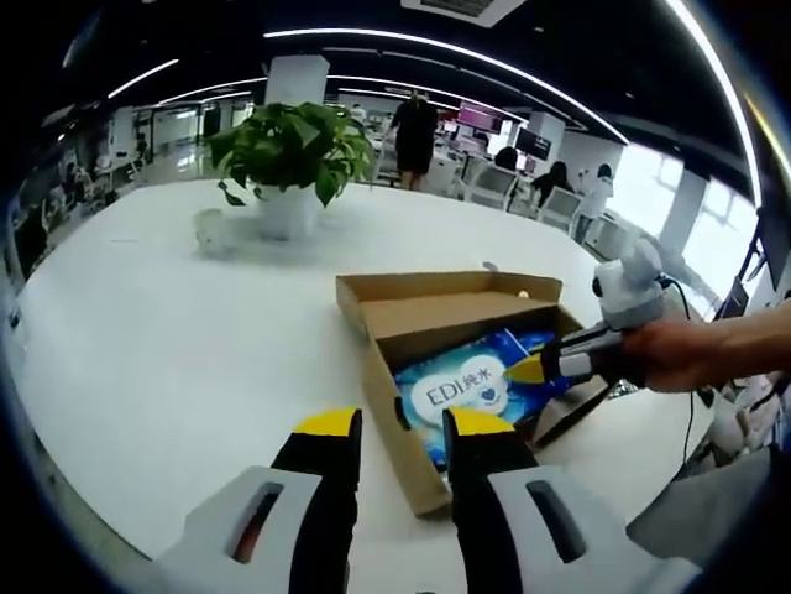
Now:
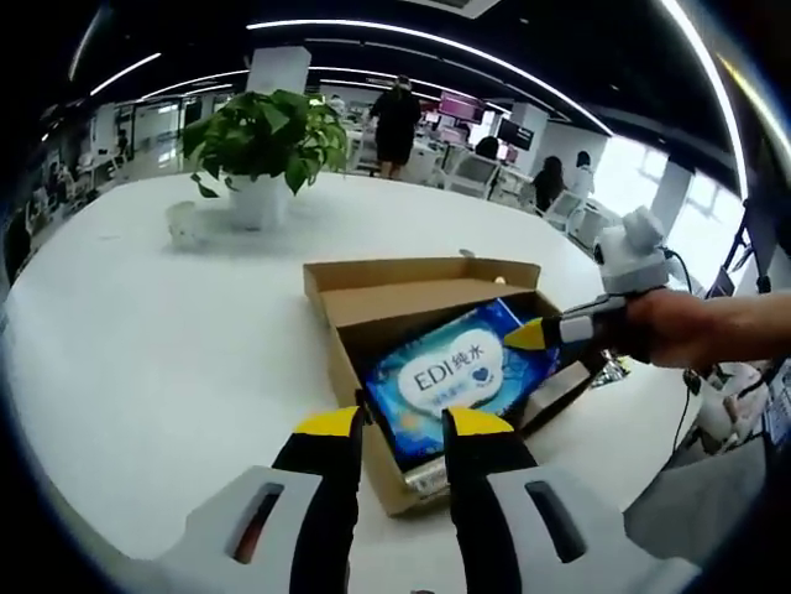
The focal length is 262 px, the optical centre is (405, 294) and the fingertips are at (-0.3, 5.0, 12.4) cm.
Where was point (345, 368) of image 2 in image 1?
[384, 377]
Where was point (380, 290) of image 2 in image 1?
[415, 302]
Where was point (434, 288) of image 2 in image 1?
[464, 301]
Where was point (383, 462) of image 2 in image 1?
[419, 464]
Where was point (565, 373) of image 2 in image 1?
[582, 386]
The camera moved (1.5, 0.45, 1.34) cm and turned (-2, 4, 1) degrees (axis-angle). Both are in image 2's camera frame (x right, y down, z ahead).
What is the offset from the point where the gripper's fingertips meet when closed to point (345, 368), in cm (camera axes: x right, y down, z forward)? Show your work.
In image 1: (384, 377)
Lens distortion: too large to triangulate
Depth by eye ≈ 19.1 cm
Right of the camera ≈ -4.6 cm
Down from the camera ≈ 5.6 cm
From the fingertips = (right, down, depth) - fingertips = (-4.6, 5.6, 19.1) - (-0.3, 5.0, 12.4) = (-4.3, 0.6, 6.7) cm
Between the fingers? no
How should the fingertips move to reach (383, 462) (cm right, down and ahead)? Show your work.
In image 1: (419, 464)
Lens distortion: too large to triangulate
Depth by eye ≈ 14.5 cm
Right of the camera ≈ -1.4 cm
Down from the camera ≈ 10.9 cm
From the fingertips = (right, down, depth) - fingertips = (-1.4, 10.9, 14.5) - (-0.3, 5.0, 12.4) = (-1.1, 5.9, 2.1) cm
Between the fingers? no
